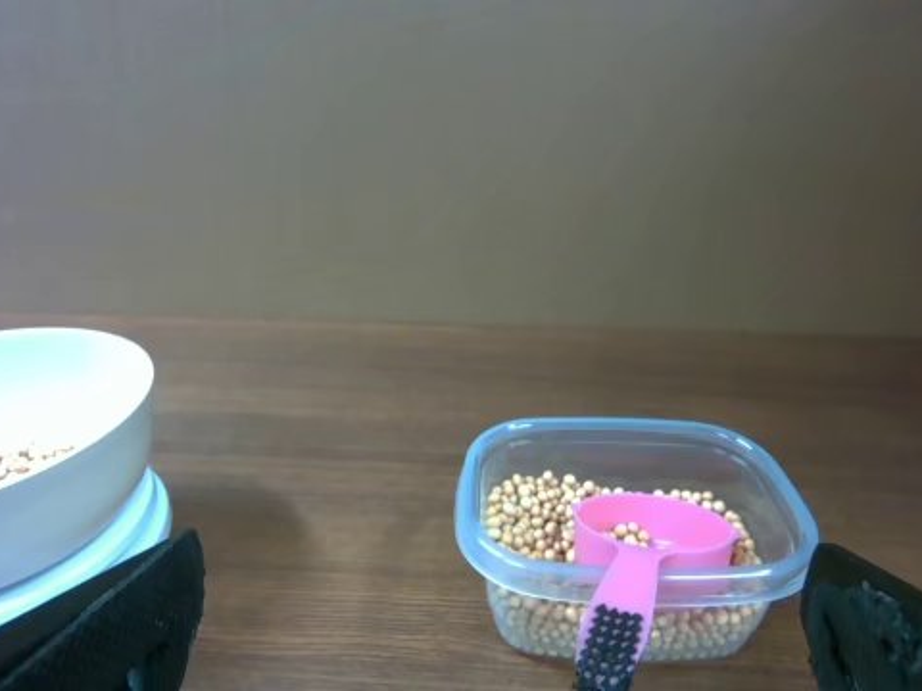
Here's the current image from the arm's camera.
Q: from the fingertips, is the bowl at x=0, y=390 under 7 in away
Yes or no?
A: no
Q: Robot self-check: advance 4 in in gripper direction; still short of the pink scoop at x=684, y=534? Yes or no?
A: yes
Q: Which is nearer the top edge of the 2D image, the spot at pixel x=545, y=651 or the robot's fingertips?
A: the robot's fingertips
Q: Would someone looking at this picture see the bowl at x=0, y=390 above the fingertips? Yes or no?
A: yes
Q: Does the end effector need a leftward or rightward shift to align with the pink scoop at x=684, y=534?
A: right
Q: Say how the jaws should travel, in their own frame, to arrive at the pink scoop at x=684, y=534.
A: 3.5 in right, 5.8 in down, 6.9 in forward
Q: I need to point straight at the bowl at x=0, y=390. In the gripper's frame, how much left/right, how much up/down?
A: 11.2 in left, 3.8 in down
